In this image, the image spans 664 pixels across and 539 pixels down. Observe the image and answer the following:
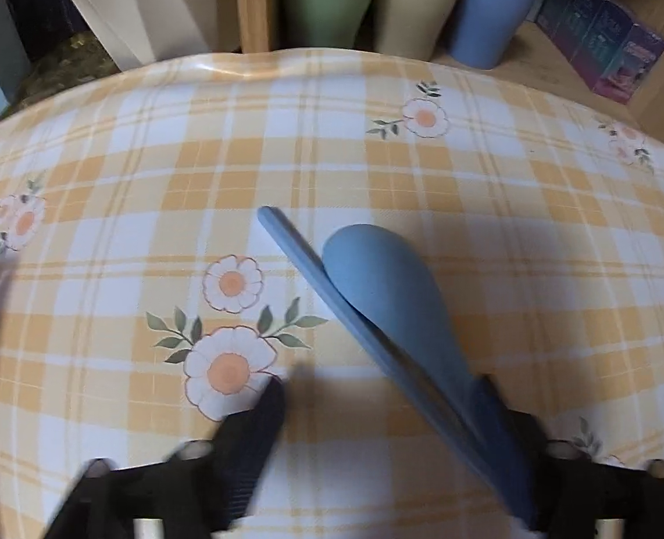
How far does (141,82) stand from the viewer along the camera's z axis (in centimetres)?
20.8

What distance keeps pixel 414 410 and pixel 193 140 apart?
18.0 cm

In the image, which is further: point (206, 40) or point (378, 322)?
point (206, 40)

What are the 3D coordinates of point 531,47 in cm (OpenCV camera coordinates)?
(23.4, -28.0, 32.8)

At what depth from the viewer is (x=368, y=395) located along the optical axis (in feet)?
0.425

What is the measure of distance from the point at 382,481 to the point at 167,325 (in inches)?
4.18

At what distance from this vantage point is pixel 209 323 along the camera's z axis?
141 millimetres

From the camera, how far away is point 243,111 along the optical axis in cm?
19.3

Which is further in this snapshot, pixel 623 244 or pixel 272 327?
pixel 623 244

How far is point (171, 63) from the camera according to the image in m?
0.213

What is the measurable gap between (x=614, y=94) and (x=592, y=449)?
1.330 ft

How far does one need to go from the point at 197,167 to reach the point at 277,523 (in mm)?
171

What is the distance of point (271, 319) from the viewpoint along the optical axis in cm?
14.3

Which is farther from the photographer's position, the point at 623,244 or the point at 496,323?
the point at 623,244

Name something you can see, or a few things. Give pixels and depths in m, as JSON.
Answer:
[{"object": "yellow plaid tablecloth", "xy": [554, 262], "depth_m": 0.160}, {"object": "flat blue stick-like utensil", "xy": [310, 268], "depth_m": 0.150}, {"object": "blue spoon", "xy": [392, 291], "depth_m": 0.133}]

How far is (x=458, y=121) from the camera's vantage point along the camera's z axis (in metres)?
0.203

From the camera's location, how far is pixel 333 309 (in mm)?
144

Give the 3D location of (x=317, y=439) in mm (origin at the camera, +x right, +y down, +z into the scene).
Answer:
(-7, 62, 121)
